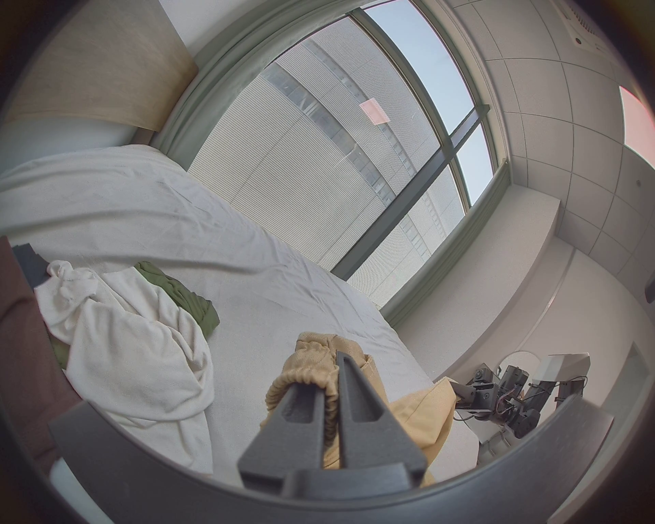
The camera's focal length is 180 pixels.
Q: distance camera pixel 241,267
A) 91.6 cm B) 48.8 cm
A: B
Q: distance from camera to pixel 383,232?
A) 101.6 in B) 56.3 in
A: B
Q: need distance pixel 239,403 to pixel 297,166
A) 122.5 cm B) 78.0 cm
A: A
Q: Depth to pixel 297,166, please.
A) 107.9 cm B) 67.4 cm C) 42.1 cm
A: A
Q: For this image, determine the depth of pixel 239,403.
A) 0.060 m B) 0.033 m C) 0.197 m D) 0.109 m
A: C
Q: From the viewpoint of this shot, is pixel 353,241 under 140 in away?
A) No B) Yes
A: B
